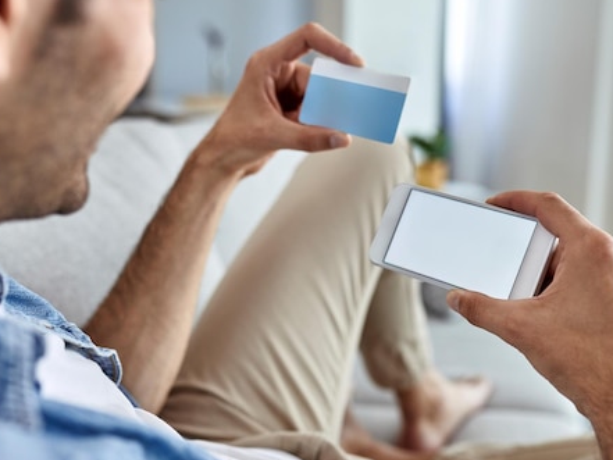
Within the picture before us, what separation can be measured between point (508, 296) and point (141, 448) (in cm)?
35

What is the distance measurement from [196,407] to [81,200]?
0.39 m

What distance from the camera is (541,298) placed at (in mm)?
612

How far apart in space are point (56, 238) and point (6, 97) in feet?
1.88

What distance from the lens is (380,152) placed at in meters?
1.07

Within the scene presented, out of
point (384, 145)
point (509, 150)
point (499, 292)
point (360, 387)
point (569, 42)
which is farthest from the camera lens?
point (509, 150)

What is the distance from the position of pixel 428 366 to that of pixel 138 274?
0.55m

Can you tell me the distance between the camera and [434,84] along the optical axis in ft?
12.0

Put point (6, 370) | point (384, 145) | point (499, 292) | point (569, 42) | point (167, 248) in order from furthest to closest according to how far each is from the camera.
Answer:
point (569, 42) > point (384, 145) > point (167, 248) > point (499, 292) > point (6, 370)

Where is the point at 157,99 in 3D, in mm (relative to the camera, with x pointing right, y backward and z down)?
(-749, -4262, -658)

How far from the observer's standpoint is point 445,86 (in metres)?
3.67

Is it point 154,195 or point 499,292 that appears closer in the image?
point 499,292

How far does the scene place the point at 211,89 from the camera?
428cm

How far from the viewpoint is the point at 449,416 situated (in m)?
1.23

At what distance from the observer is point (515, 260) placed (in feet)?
2.32

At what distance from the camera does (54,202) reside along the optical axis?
1.67 ft

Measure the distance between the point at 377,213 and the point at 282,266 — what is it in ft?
0.45

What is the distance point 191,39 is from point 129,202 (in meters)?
3.29

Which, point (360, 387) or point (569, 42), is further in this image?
point (569, 42)

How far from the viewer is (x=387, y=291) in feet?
3.91

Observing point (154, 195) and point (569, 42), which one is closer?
point (154, 195)

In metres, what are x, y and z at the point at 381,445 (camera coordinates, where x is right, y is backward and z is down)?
(0.10, -1.16, 0.30)

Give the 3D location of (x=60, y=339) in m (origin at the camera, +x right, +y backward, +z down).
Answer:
(-0.19, -0.64, 0.08)
